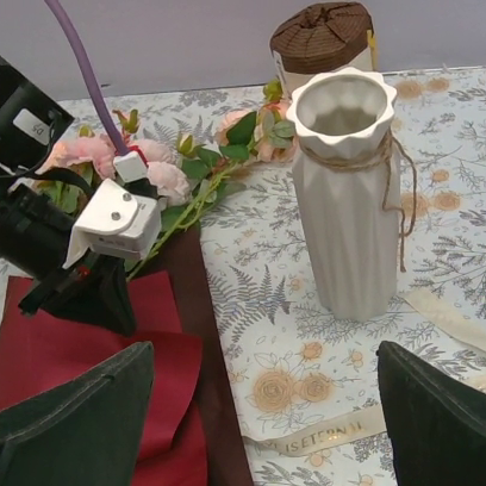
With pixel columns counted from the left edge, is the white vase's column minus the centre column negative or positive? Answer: positive
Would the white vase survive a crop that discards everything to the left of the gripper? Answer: yes
